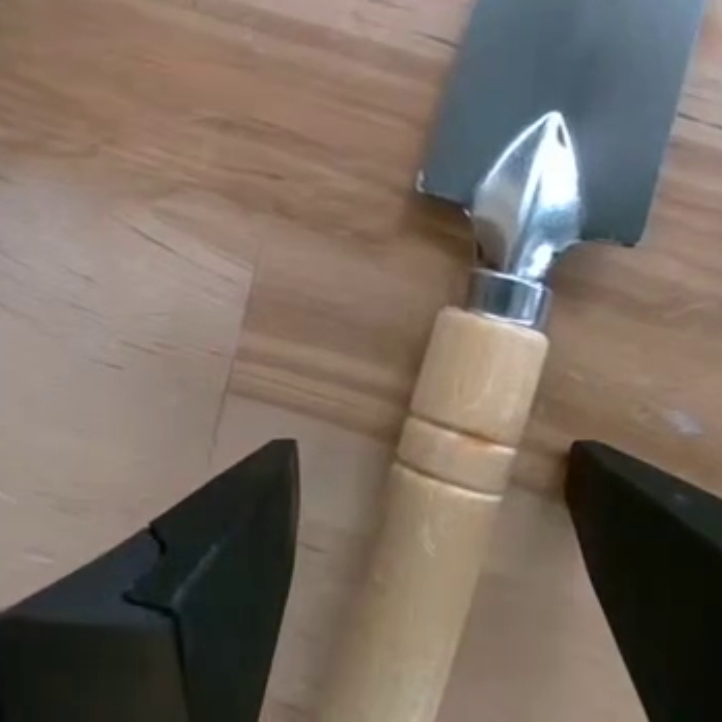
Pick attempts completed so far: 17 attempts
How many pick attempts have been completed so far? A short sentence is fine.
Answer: So far, 17 attempts have been completed.
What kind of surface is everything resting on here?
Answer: A wooden surface
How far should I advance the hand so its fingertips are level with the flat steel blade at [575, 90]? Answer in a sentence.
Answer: That'd be 1.0cm.
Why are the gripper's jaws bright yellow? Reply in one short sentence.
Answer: The gripper's jaws are actually black, not yellow.
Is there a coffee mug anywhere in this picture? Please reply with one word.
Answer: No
